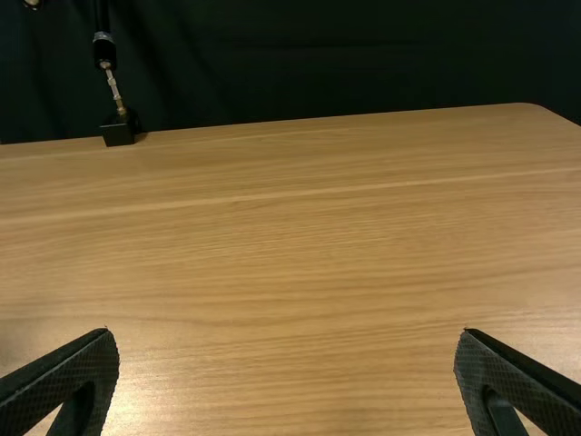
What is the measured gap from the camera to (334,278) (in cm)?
30.8

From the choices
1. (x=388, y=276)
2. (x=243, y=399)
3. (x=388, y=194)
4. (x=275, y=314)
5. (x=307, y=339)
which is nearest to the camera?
(x=243, y=399)

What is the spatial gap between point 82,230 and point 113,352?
341 millimetres

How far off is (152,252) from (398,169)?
12.16 inches

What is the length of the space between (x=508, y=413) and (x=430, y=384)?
167mm

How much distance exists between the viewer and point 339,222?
1.215 feet

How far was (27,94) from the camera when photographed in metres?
0.67

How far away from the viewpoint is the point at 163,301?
298 millimetres

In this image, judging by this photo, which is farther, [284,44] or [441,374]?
[284,44]

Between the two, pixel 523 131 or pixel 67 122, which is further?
pixel 67 122

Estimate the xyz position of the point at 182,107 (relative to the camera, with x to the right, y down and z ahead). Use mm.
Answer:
(-205, -224, 703)

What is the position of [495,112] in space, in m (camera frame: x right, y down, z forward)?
(0.352, -0.180, 0.584)

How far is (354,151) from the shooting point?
497 mm

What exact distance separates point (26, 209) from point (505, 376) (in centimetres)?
50.9

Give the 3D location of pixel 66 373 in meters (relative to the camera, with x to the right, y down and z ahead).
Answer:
(-0.047, 0.033, 0.075)

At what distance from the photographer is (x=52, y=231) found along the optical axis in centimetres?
38.9

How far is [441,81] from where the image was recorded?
668mm

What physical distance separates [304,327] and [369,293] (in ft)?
0.20

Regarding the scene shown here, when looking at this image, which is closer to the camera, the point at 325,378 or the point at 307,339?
the point at 325,378

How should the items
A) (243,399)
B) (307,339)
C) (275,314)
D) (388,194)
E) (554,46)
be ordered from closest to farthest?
1. (243,399)
2. (307,339)
3. (275,314)
4. (388,194)
5. (554,46)

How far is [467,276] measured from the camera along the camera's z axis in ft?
0.98

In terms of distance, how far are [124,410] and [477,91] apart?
2.474 feet

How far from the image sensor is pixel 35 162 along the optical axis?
534mm
